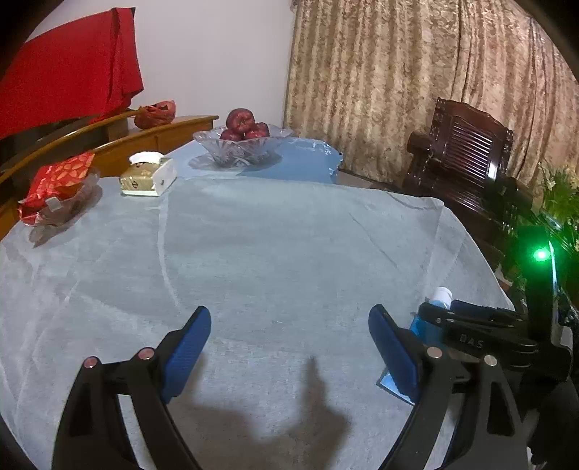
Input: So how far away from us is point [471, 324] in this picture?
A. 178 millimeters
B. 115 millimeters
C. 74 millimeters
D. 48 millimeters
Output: B
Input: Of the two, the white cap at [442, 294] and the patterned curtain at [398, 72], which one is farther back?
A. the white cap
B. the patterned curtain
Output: B
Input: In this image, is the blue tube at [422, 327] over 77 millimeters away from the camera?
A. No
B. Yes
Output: B
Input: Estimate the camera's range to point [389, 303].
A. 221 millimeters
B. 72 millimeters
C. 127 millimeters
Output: A
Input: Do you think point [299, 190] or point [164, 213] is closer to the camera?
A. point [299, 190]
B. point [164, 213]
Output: B
